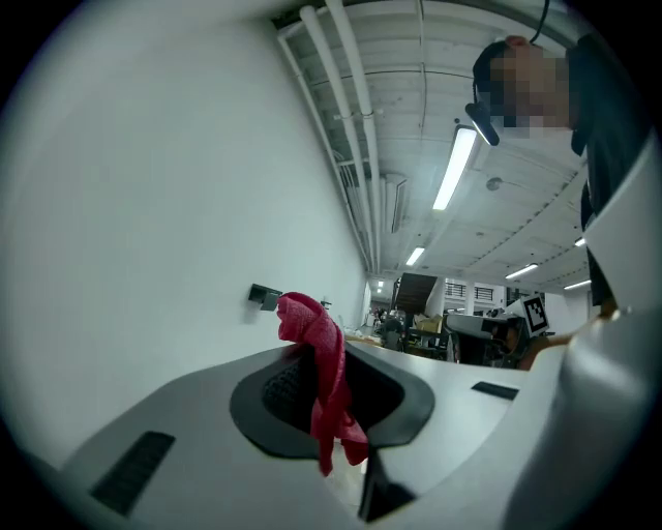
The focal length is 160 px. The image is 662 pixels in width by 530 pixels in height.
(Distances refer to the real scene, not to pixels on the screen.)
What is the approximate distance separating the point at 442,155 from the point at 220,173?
210.4 cm

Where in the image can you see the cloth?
(322, 378)

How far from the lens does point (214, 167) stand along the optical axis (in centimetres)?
53.4

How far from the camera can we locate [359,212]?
2.450 metres

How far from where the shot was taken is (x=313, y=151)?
130.0 centimetres

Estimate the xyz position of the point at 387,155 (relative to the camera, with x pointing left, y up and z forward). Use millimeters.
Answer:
(-738, 1321, 1560)

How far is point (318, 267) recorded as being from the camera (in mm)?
1569

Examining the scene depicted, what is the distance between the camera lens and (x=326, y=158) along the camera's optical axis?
5.059 feet

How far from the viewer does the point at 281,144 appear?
35.40 inches

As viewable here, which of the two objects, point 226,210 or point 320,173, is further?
point 320,173

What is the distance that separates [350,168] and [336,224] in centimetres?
73.3

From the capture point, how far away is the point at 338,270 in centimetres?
212.3

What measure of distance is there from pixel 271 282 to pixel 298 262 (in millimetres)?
332

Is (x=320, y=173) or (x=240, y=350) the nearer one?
(x=240, y=350)

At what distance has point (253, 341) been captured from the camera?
836 mm

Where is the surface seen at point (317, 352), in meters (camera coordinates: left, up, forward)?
(0.005, -0.051, 0.086)

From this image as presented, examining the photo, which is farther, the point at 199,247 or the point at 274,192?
the point at 274,192

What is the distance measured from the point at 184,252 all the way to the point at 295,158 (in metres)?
1.026
